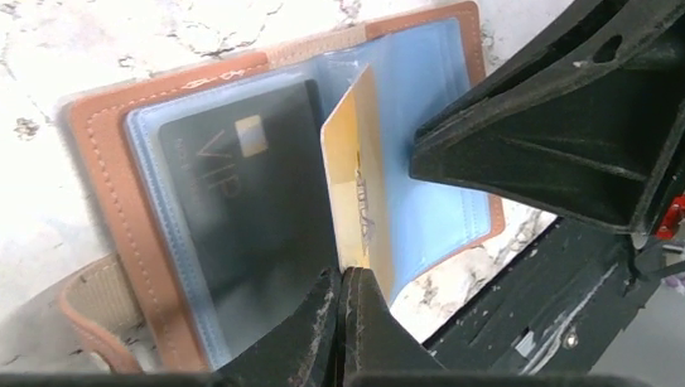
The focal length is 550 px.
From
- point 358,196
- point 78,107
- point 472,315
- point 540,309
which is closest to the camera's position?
point 78,107

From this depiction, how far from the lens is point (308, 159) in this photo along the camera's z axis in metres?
0.177

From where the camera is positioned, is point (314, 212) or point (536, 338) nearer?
point (314, 212)

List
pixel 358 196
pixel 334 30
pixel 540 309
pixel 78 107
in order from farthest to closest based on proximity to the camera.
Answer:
1. pixel 540 309
2. pixel 334 30
3. pixel 358 196
4. pixel 78 107

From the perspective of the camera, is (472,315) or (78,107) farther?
(472,315)

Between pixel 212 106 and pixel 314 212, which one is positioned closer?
pixel 212 106

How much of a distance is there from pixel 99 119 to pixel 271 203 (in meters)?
0.054

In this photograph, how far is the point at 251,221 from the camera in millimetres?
167

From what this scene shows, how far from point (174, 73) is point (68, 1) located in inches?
1.17

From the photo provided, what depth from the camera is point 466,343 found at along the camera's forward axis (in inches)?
10.43

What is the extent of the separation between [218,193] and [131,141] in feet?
0.090

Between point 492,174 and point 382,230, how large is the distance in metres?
0.043

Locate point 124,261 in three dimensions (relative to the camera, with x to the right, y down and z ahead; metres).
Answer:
(-0.058, 0.018, 0.150)

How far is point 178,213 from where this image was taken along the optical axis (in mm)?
153

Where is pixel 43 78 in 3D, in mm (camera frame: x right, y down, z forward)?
(-72, -27, 136)

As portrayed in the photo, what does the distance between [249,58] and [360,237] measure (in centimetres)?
6.3

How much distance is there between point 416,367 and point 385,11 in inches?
5.97

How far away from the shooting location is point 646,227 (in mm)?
172

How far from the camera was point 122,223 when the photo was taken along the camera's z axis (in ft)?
0.486

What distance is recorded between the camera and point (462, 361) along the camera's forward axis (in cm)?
26.5

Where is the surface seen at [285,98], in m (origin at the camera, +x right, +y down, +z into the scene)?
(-0.017, -0.029, 0.169)

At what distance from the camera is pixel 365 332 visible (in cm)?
9.5

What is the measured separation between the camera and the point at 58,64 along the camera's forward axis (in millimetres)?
137
